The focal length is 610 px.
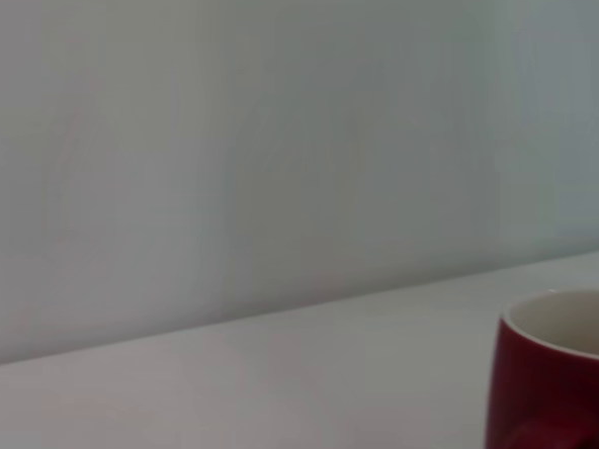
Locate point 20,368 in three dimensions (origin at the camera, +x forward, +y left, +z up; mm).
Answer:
(453, 204, -106)

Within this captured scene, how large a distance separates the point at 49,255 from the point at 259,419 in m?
0.195

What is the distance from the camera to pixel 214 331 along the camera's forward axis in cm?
49.7

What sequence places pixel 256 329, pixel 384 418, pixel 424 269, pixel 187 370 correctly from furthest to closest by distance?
pixel 424 269
pixel 256 329
pixel 187 370
pixel 384 418

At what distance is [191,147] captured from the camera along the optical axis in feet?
1.530

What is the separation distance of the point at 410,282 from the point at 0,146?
0.364 m

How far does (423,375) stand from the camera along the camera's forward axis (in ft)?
1.343

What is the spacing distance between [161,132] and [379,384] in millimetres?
236

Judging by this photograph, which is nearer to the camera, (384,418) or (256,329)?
(384,418)

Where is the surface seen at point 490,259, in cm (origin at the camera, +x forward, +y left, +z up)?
(61.0, -18.7, -3.4)

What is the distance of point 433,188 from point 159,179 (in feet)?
0.826

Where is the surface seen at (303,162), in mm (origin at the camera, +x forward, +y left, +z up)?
(512, -3, 52)

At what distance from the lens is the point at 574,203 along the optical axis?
0.632 m

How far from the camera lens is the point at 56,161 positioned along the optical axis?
0.426 m

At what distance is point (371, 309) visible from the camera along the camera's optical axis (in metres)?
0.521

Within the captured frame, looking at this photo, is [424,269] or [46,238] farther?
[424,269]

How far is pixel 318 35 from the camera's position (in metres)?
0.486

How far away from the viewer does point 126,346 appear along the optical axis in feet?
1.570

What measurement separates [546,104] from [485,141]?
0.074 m

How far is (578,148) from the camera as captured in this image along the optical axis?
0.617 metres

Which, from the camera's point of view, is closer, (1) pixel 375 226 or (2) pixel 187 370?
(2) pixel 187 370

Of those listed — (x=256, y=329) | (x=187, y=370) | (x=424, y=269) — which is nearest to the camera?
(x=187, y=370)

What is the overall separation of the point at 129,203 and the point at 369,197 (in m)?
0.209
